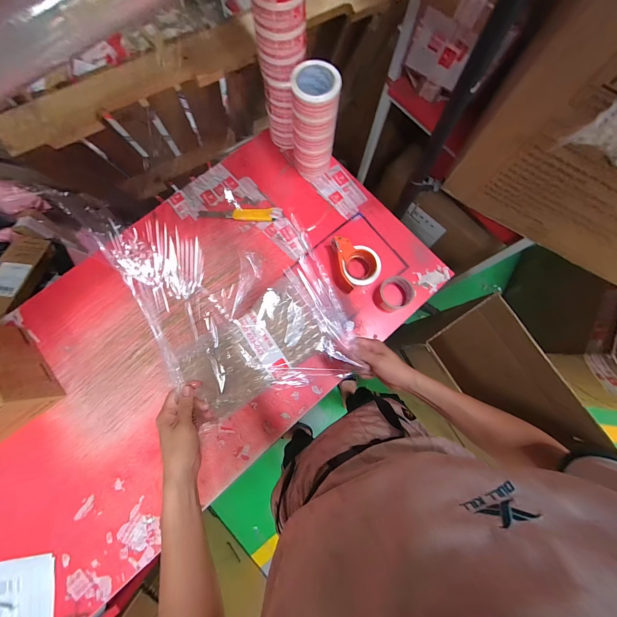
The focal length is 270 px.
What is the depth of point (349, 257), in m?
0.681
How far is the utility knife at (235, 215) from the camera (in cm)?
75.7
